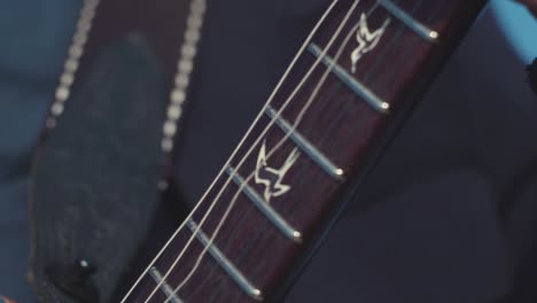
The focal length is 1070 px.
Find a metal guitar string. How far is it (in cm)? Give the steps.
Location: (274, 147)
Endpoints: (166, 301), (375, 5)
Apparent size = √((375 − 166)² + (301 − 5)²) = 362 px
Actual size ≈ 11.0 cm
Distance from the camera = focal length × actual size / apparent size = 1070 × 11.0 / 362 = 32.5 cm
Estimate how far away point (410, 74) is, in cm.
30.4
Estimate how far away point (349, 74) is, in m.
0.316
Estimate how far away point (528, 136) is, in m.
0.420
